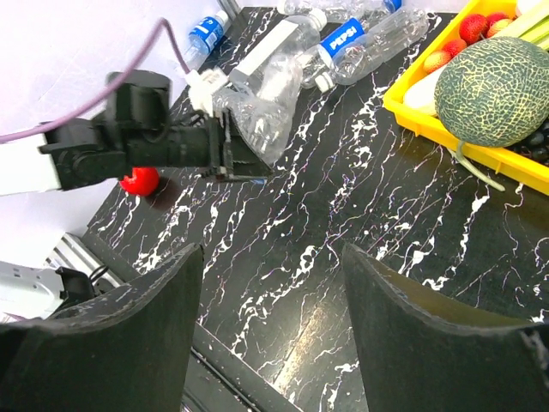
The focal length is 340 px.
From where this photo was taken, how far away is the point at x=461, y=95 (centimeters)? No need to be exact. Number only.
36
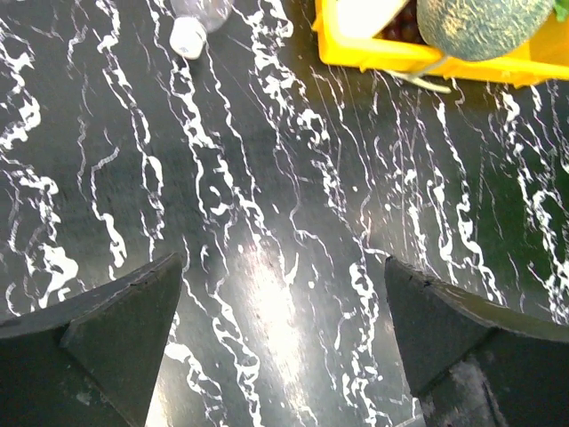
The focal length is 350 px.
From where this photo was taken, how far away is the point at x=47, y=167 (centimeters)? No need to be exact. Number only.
33
